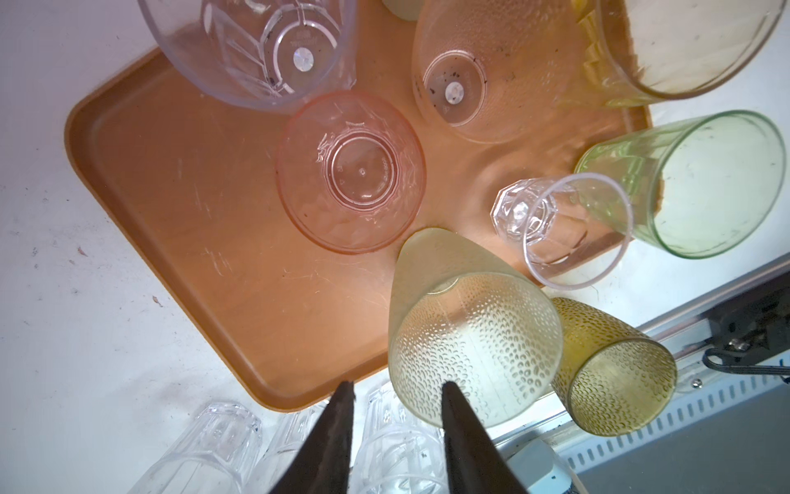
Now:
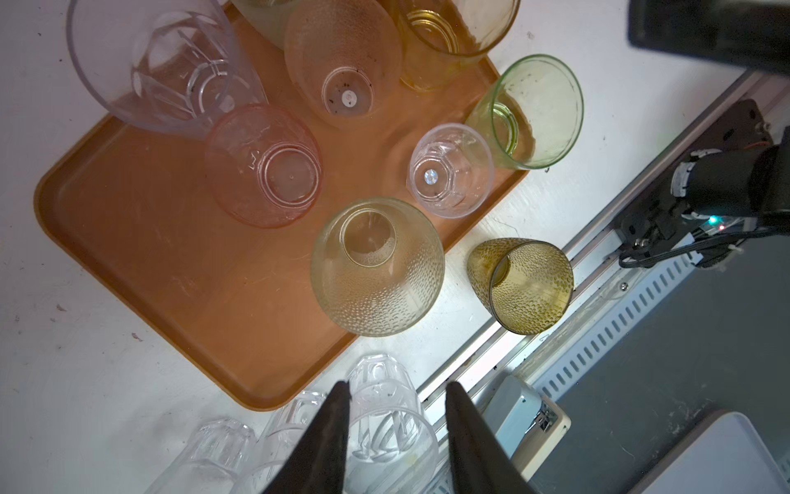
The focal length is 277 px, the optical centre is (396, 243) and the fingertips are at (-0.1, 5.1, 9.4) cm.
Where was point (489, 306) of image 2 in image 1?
[566, 386]
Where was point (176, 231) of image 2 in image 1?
[218, 200]
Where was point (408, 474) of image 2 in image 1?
out of view
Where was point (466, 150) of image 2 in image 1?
[587, 196]
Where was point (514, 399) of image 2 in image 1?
[541, 470]
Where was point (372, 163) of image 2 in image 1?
[458, 178]
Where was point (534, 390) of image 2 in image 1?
[560, 459]
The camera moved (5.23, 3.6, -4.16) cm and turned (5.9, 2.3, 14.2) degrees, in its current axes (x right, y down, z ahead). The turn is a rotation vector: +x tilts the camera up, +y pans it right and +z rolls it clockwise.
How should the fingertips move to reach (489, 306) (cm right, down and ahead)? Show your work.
Same point in image 1: (566, 386)
Lens distortion: small
With the camera's turn undone = (566, 386) rotated by (-5.9, -2.3, -14.2) degrees = (593, 372)
Disparity in x = 593 - 489 = 104 px
Pixels from centre = 593 - 396 = 197 px
Depth = (focal length * move right - pixels from centre * move ahead) / disparity = (277 * 5.23 - 197 * (-4.16)) / 104 = (1448.71 - (-819.52)) / 104 = 2268.23 / 104 = 21.8 cm
Right of the camera: about 7.3 cm
Down from the camera: about 4.6 cm
From the fingertips = (right, down, depth) - fingertips = (7.3, 4.6, 21.8) - (-0.1, 5.1, 9.4) = (7.4, -0.5, 12.4) cm
Would the fingertips close on that exact spot? no
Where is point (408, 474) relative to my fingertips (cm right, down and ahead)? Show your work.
Same point in image 1: out of view, so can't triangulate
Estimated depth: about 24.0 cm
Right of the camera: about 1.0 cm
Down from the camera: about 18.7 cm
From the fingertips = (right, down, depth) - fingertips = (1.0, 18.7, 24.0) - (-0.1, 5.1, 9.4) = (1.1, 13.6, 14.6) cm
Would the fingertips close on that exact spot? no
